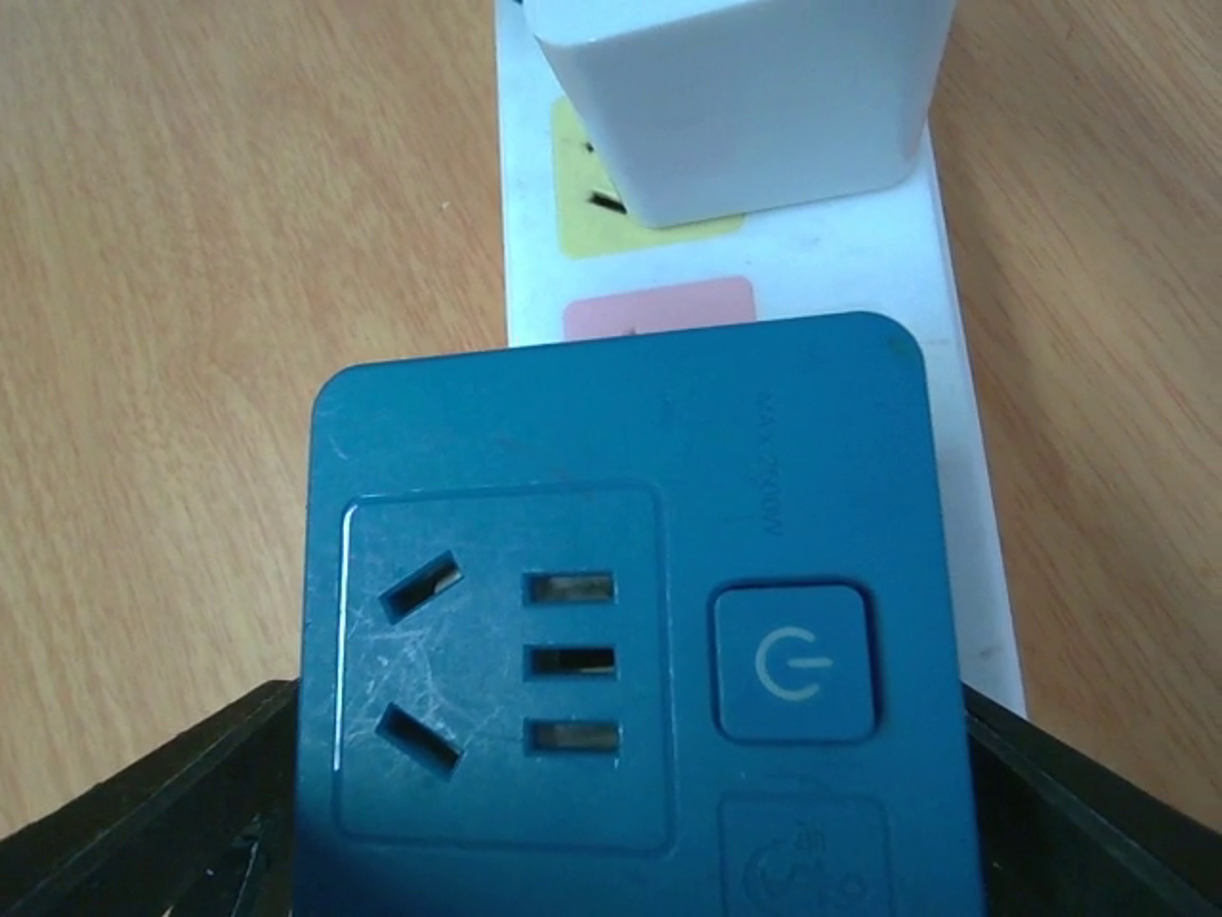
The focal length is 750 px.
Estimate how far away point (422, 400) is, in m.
0.076
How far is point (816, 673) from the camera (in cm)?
6.4
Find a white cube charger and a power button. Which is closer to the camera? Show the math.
White cube charger: pixel (718, 106), depth ≈ 9.4 cm
Power button: pixel (795, 679), depth ≈ 6.4 cm
Depths: 6.4 < 9.4
Answer: power button
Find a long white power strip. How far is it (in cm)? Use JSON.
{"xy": [587, 272], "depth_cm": 13.5}
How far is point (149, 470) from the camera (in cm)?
18.7
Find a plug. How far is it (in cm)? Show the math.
Location: (631, 639)
Endpoints: (305, 621), (950, 613)
Size in the image = √((950 - 305)² + (621 - 613)²) = 645 px
Real size ≈ 6.0 cm
Depth = focal length × real size / size in the image = 750 × 6.0 / 645 = 7.0 cm
